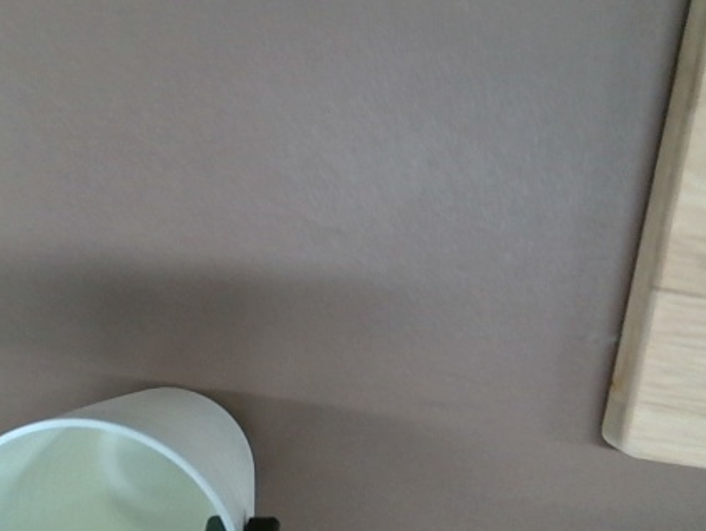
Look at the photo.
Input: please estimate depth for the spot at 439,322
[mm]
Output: 225 mm
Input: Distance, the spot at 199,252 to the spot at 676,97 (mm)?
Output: 164 mm
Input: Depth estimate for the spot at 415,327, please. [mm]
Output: 225 mm
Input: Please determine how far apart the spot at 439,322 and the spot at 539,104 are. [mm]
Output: 79 mm
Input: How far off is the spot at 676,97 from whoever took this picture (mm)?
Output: 225 mm
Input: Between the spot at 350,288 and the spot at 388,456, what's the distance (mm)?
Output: 60 mm
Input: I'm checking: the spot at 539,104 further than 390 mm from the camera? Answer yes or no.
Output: No
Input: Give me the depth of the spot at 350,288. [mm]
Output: 222 mm
